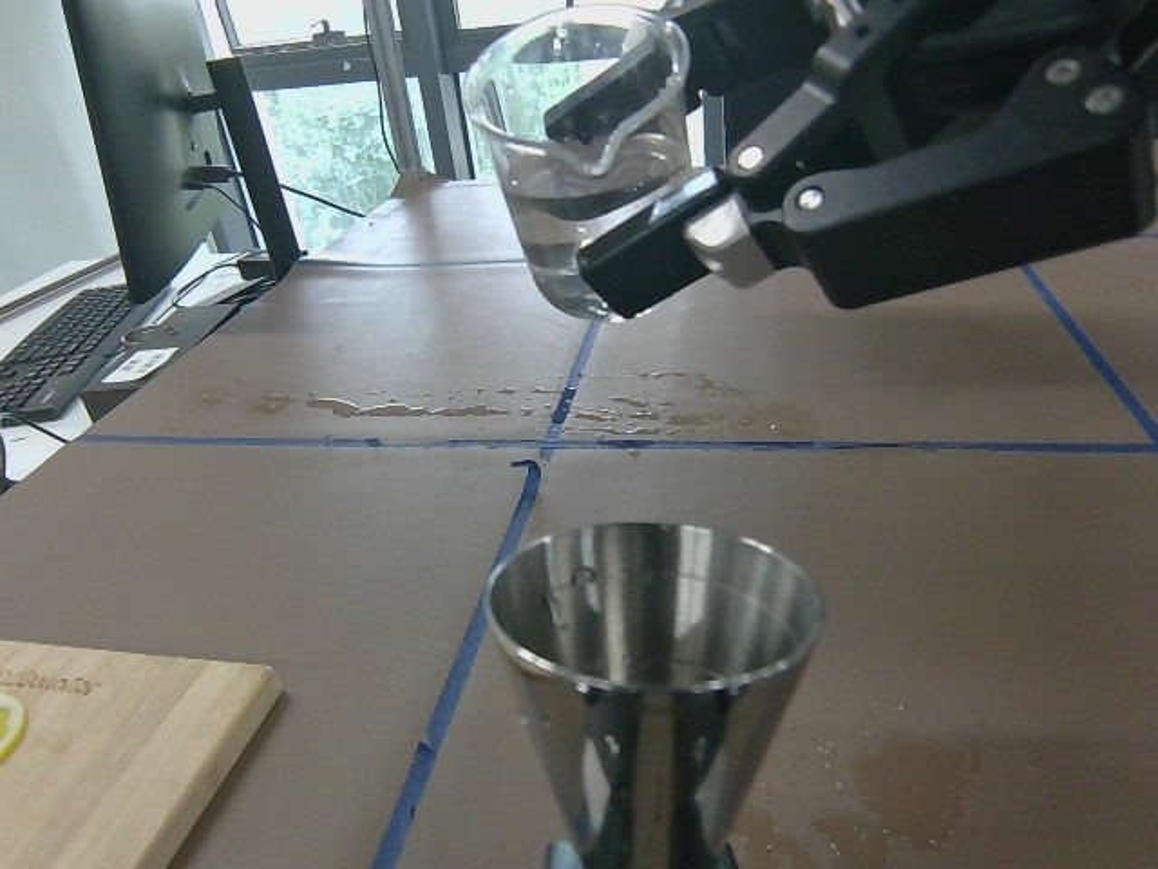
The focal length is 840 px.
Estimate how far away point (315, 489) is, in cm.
58.6
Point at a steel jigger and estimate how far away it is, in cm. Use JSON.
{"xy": [625, 725], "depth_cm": 17.1}
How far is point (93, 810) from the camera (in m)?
0.350
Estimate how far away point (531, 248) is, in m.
0.232
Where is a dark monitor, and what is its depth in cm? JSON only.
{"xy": [151, 95], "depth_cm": 89.7}
